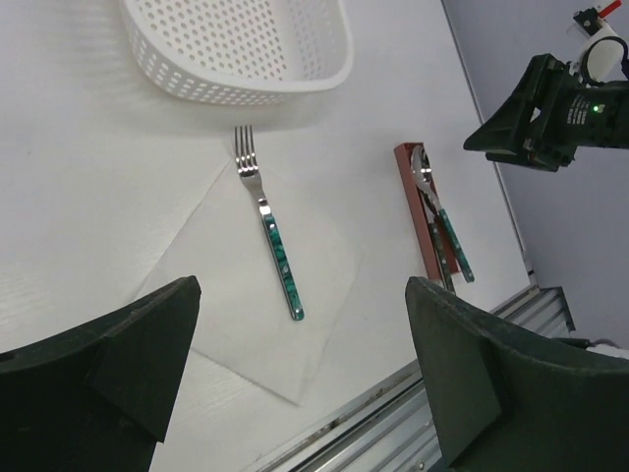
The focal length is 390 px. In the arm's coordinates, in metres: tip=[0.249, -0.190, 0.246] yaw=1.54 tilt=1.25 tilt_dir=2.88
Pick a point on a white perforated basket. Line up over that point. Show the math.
White perforated basket: pixel (208, 51)
Going straight down, the gripper lands at: (160, 323)
Gap right in the image ≈ 0.016 m
Gap up in the image ≈ 0.292 m
Image right, in the arm's axes = (cos(yaw), sin(yaw)) = (cos(1.54), sin(1.54)) = (0.031, 1.000)
Image up, in the arm's axes = (-sin(yaw), cos(yaw)) = (-1.000, 0.031)
Move = gap right × image right + gap up × image up = 0.016 × (0.031, 1.000) + 0.292 × (-1.000, 0.031) = (-0.292, 0.025) m
Target = tip + move = (0.249, -0.190) + (-0.292, 0.025) = (-0.043, -0.165) m
Length of the move = √((-0.292)² + 0.025²) = 0.293 m
Lined up before moving (within 0.02 m)? 0.293 ≥ 0.02, so no
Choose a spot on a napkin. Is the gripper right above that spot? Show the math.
Napkin: pixel (248, 333)
Going straight down, the gripper lands at: (160, 323)
Gap right in the image ≈ 0.084 m
Gap up in the image ≈ -0.006 m
Image right, in the arm's axes = (cos(yaw), sin(yaw)) = (cos(1.54), sin(1.54)) = (0.031, 1.000)
Image up, in the arm's axes = (-sin(yaw), cos(yaw)) = (-1.000, 0.031)
Move = gap right × image right + gap up × image up = 0.084 × (0.031, 1.000) + (-0.006) × (-1.000, 0.031) = (0.009, 0.084) m
Target = tip + move = (0.249, -0.190) + (0.009, 0.084) = (0.258, -0.106) m
Length of the move = √(0.009² + 0.084²) = 0.084 m
Lined up (within 0.02 m)? 0.084 ≥ 0.02, so no
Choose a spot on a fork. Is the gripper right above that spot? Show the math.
Fork: pixel (243, 133)
Going straight down, the gripper lands at: (160, 323)
Gap right in the image ≈ 0.064 m
Gap up in the image ≈ 0.207 m
Image right, in the arm's axes = (cos(yaw), sin(yaw)) = (cos(1.54), sin(1.54)) = (0.031, 1.000)
Image up, in the arm's axes = (-sin(yaw), cos(yaw)) = (-1.000, 0.031)
Move = gap right × image right + gap up × image up = 0.064 × (0.031, 1.000) + 0.207 × (-1.000, 0.031) = (-0.205, 0.070) m
Target = tip + move = (0.249, -0.190) + (-0.205, 0.070) = (0.044, -0.120) m
Length of the move = √((-0.205)² + 0.070²) = 0.217 m
Lined up (within 0.02 m)? 0.217 ≥ 0.02, so no
